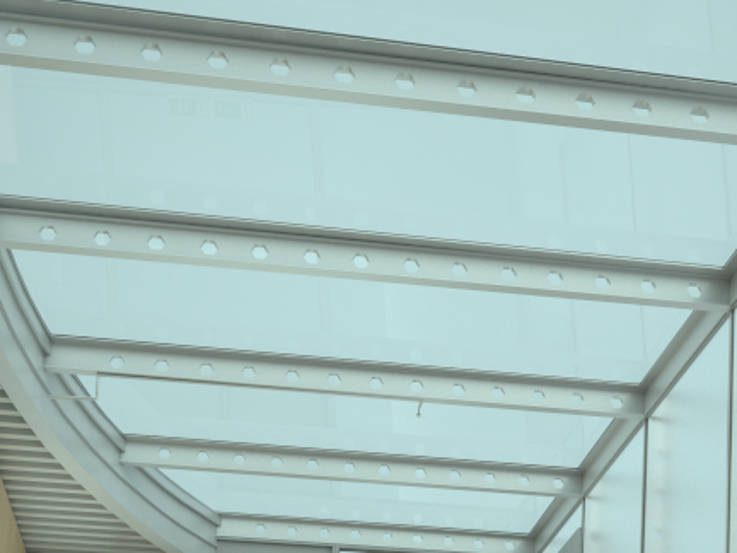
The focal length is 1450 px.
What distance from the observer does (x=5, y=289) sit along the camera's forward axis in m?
9.67

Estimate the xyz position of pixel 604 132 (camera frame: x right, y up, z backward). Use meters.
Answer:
(1.26, 0.72, -8.41)

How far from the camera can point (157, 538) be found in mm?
12736

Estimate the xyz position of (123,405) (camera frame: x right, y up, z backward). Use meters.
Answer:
(-1.88, -0.95, -11.65)

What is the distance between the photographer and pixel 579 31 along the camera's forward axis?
7.71m

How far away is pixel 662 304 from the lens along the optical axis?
955cm

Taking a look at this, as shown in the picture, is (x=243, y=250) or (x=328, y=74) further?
(x=243, y=250)

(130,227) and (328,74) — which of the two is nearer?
(328,74)

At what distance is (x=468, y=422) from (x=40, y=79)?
4.77 metres

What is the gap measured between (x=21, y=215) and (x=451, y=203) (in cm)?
247

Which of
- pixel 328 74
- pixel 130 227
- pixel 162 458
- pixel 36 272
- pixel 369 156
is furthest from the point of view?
pixel 162 458

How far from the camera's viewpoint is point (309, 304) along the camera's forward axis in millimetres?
10139

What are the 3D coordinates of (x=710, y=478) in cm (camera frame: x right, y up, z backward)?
(217, -119, -935)

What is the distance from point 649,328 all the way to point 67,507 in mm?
5047

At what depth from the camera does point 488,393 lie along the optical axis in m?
11.0

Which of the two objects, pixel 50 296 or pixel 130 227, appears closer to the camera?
pixel 130 227

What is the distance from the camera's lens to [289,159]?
870 centimetres

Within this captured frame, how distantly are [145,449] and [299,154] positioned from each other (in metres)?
4.30

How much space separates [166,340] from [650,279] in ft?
11.0

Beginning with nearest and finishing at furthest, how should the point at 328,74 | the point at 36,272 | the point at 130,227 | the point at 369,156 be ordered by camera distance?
1. the point at 328,74
2. the point at 369,156
3. the point at 130,227
4. the point at 36,272

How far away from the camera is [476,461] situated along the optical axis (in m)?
12.5

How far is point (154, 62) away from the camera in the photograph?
7.69 m

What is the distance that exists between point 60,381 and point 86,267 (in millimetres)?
1487
